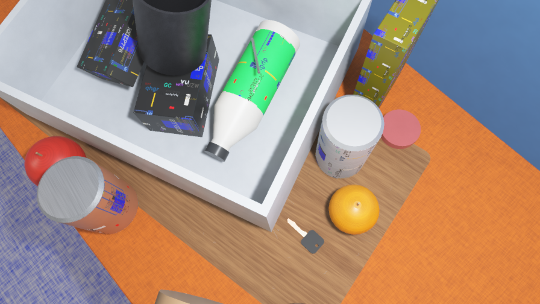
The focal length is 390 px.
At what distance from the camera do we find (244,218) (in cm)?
49.8

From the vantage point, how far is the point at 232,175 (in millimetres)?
529

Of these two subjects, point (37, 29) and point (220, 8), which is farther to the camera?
point (220, 8)

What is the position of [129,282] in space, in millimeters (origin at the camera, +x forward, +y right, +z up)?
(493, -177, -164)

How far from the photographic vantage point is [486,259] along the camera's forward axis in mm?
483

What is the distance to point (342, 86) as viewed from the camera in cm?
56.8

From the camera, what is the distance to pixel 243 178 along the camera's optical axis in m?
0.527

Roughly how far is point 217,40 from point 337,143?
0.288 metres

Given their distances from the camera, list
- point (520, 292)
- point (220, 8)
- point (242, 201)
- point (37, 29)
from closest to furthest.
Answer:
point (242, 201) → point (520, 292) → point (37, 29) → point (220, 8)

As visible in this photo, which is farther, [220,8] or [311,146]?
[220,8]

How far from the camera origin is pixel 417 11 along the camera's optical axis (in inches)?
15.12

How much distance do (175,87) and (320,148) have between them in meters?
0.202

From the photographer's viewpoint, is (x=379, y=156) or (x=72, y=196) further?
(x=379, y=156)

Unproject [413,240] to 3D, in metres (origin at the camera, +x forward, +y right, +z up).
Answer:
(0.494, 0.181, -0.112)

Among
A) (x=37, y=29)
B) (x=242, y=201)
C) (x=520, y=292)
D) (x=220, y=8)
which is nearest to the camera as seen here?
(x=242, y=201)

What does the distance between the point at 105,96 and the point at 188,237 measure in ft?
0.806

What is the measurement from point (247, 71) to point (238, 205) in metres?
0.184

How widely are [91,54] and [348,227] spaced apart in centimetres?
41.2

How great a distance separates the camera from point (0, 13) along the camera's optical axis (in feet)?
2.092

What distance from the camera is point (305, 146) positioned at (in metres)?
0.469

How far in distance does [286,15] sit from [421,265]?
0.389 meters

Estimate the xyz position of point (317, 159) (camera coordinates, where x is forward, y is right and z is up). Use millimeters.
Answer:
(513, 63, -10)

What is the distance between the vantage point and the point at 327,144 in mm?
432
